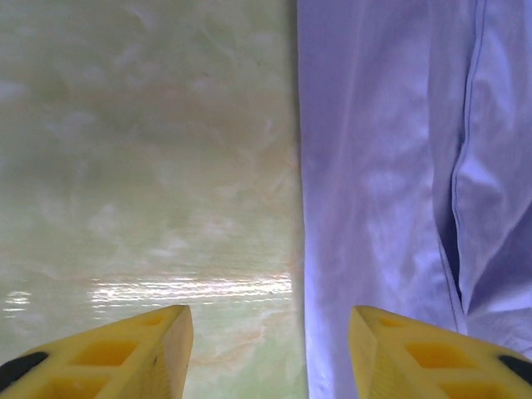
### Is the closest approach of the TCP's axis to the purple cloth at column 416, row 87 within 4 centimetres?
No.

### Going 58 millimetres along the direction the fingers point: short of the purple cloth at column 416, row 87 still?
Yes.

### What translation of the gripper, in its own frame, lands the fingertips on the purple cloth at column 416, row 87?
8.1 centimetres to the right; 3.9 centimetres up; 12.1 centimetres forward.

